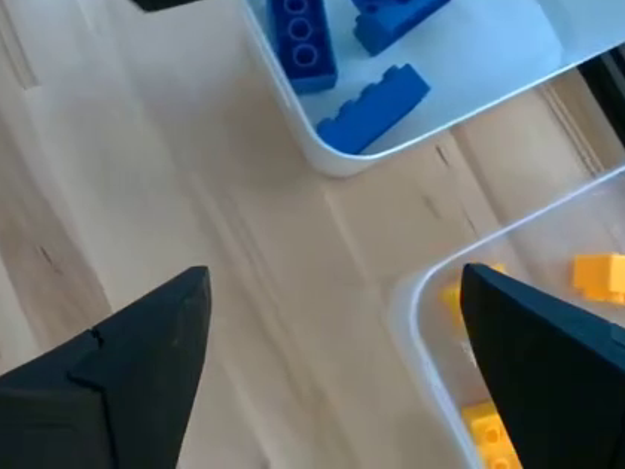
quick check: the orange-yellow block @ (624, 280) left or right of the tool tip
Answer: right
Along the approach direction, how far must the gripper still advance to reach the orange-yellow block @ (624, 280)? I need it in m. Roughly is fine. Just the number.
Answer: 0.12
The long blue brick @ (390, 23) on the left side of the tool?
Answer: no
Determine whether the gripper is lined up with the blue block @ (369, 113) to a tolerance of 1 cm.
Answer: no
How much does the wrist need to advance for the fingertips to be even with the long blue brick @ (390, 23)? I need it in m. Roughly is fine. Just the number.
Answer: 0.19
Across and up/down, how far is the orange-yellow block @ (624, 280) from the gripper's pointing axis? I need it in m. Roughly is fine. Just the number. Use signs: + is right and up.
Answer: [0.16, -0.07]
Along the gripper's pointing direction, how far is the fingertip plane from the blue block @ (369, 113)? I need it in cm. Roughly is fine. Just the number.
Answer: 16
